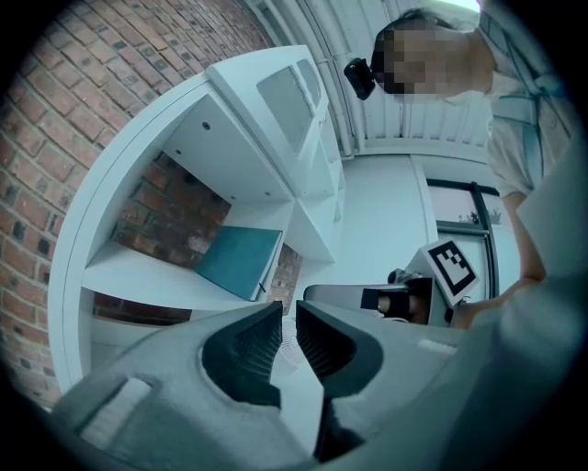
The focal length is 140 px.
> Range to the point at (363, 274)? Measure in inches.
Roughly 41.0 inches.
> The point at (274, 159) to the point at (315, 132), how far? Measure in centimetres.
About 26.5 centimetres apart.
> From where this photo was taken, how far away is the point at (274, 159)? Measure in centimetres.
The point at (274, 159) sits about 23.6 centimetres away.
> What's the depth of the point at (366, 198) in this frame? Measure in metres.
I'd estimate 1.307 metres.
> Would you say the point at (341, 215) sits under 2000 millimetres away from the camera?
yes
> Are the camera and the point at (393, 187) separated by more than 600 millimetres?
yes
